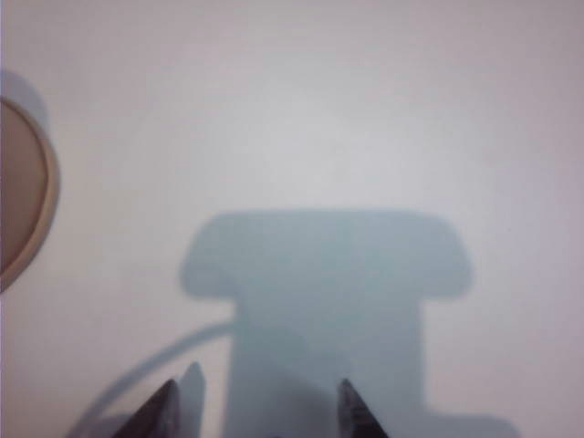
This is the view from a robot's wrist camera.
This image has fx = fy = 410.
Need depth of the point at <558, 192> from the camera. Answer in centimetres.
roughly 12.7 cm
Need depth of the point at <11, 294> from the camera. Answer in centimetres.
roughly 12.3 cm
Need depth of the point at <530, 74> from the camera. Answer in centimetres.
roughly 13.7 cm
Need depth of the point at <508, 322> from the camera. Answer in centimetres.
roughly 11.8 cm
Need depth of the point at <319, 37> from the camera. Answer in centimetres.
roughly 14.3 cm
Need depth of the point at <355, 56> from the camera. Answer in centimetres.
roughly 14.1 cm
